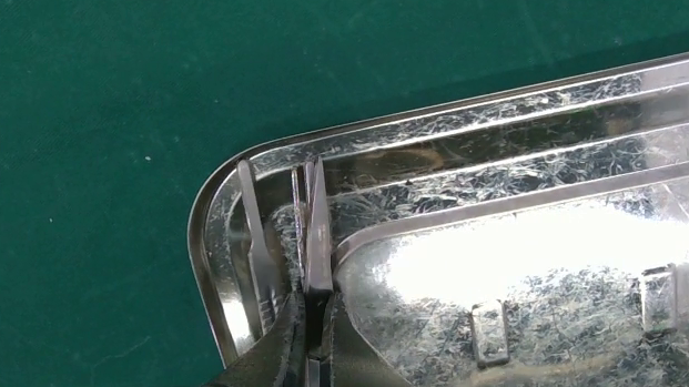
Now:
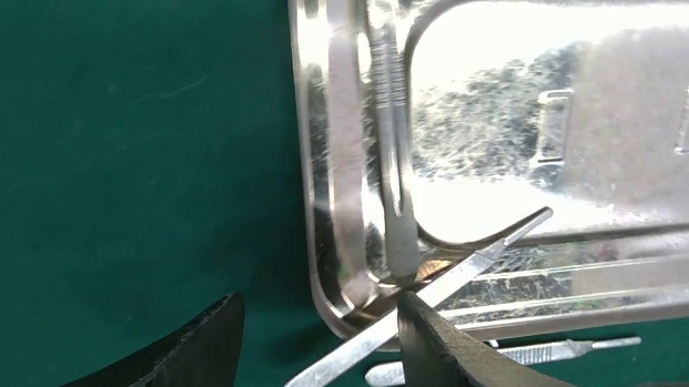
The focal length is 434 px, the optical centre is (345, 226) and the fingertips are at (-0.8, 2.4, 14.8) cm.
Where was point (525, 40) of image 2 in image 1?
[446, 272]
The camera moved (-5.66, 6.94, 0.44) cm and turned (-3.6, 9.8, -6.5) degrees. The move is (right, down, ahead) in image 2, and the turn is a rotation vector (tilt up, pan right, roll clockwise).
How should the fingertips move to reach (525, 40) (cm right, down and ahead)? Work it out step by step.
In image 1: (446, 272)
Lens distortion: small
Corrected for the turn = (446, 272) rotated by (3.6, -9.8, 6.5) degrees = (366, 250)
Parallax in y = 250 − 40 = 210 px
Pixels from centre = 250 − 226 = 24 px
Depth = (focal length × move down − pixels from centre × move ahead) / parallax = (434 × 6.94 − 24 × 0.44) / 210 = (3011.96 − 10.56) / 210 = 3001.4 / 210 = 14.3 cm
Right of the camera = (x − centre x) × depth / focal length = (525 − 345) × 14.3 / 434 = 5.9 cm
Down from the camera = (y − centre y) × depth / focal length = (40 − 226) × 14.3 / 434 = -6.1 cm
From the fingertips = (right, down, depth) − fingertips = (5.9, -6.1, 14.3) − (-0.8, 2.4, 14.8) = (6.7, -8.5, -0.5) cm
Between the fingers? no
